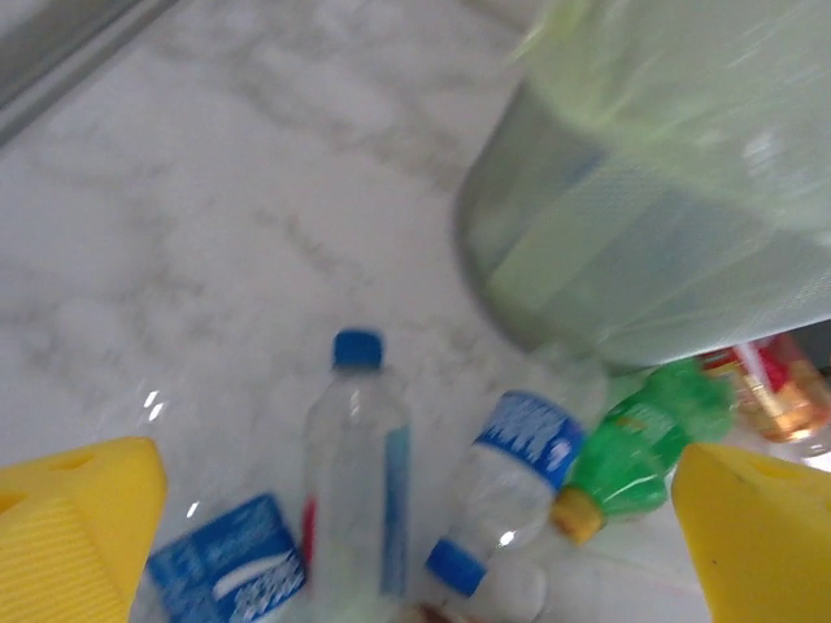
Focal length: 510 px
Prompt: Along the image's horizontal, which way should someone push the blue cap at column 451, row 563 to move it toward the green bottle at column 682, row 408, left or right?
Response: right

Prompt: If this image were mirrored top-to-bottom, would the green bottle at column 682, row 408 then be to the right or left of the blue cap at column 451, row 563?
Response: right

